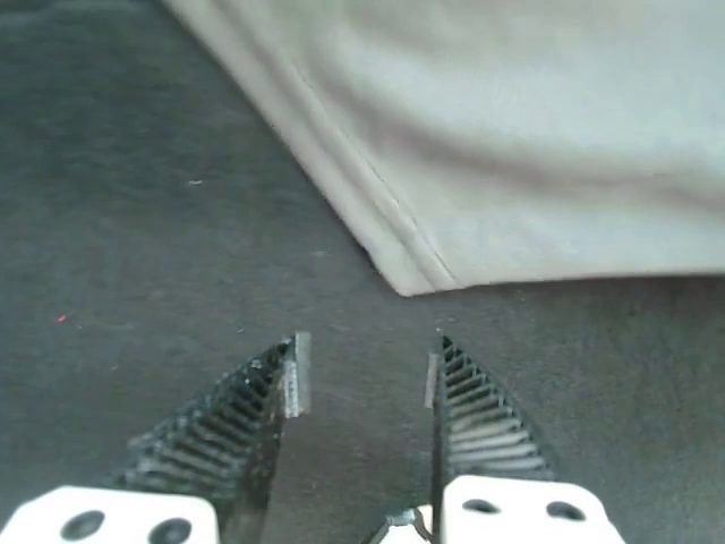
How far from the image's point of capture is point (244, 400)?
3.92 inches

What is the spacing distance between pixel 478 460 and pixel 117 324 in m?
0.161

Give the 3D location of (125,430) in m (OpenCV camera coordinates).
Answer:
(-0.094, 0.069, 0.217)

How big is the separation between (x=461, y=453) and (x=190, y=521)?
0.044 m

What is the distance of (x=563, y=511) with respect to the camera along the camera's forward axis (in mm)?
76

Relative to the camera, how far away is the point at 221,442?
3.48 inches

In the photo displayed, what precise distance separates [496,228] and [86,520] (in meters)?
0.161

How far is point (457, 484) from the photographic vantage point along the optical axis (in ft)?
0.255

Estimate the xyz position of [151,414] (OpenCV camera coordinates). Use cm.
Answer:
(-8.3, 6.2, 21.5)

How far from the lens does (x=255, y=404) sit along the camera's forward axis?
100 millimetres

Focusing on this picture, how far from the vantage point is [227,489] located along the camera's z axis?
81 millimetres

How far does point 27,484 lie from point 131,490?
19.0cm

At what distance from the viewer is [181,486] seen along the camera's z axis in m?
0.079

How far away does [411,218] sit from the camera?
0.196 m
